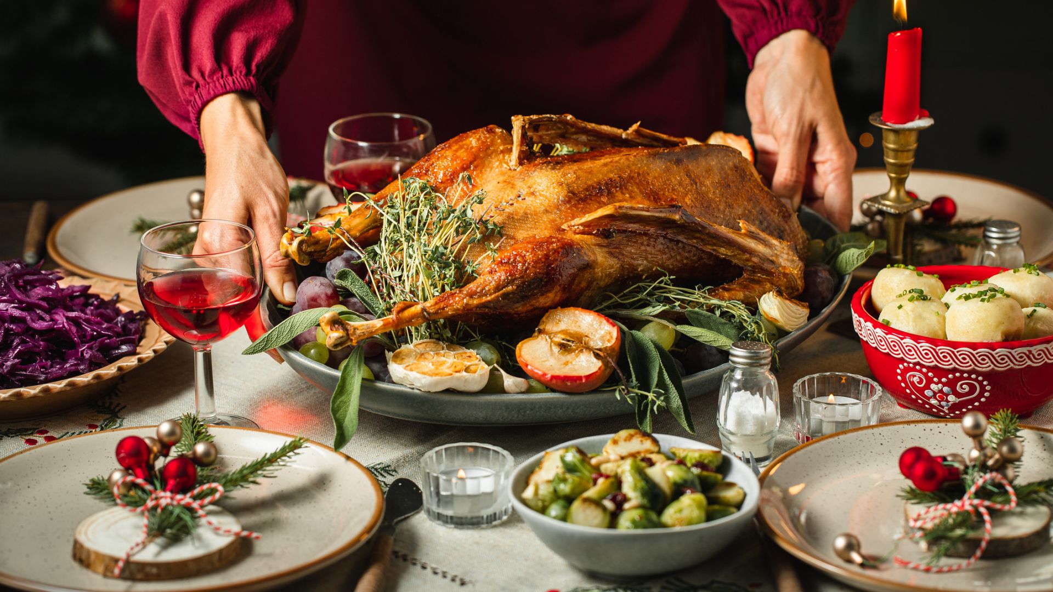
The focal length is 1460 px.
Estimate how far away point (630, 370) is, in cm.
106.9
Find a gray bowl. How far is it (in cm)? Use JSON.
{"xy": [520, 402], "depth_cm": 103.2}
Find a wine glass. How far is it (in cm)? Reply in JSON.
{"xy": [201, 292], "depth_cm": 104.4}
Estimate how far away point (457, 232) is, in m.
1.182
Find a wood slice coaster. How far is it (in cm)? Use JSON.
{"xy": [155, 554], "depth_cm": 87.3}
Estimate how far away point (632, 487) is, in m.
0.880
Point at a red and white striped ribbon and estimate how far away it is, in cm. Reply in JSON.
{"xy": [166, 501], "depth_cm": 89.9}
